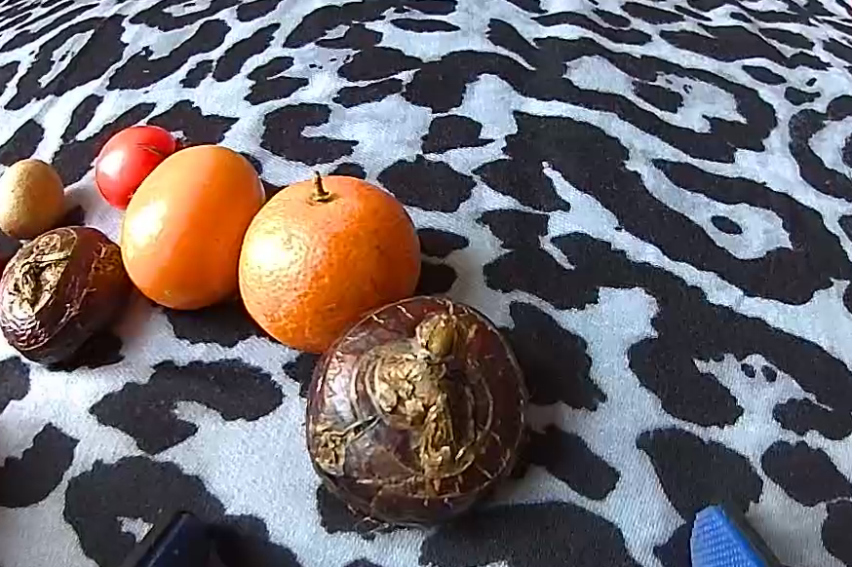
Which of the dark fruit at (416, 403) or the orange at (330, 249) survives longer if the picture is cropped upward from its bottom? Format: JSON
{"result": "the orange"}
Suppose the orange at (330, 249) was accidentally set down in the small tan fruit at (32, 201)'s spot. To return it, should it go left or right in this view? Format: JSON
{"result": "right"}
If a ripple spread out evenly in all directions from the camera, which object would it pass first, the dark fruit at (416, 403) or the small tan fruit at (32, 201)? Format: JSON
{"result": "the dark fruit"}
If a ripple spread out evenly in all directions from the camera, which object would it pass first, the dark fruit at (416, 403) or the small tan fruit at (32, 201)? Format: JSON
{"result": "the dark fruit"}
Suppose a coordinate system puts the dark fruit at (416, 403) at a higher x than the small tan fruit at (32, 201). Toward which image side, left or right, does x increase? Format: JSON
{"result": "right"}
